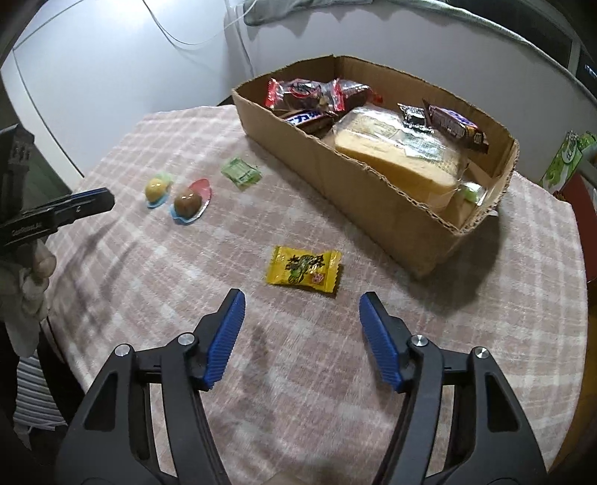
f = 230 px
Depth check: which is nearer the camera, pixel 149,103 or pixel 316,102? Pixel 316,102
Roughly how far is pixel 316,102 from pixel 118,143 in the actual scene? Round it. 0.43 metres
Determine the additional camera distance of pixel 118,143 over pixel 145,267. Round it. 0.17 metres
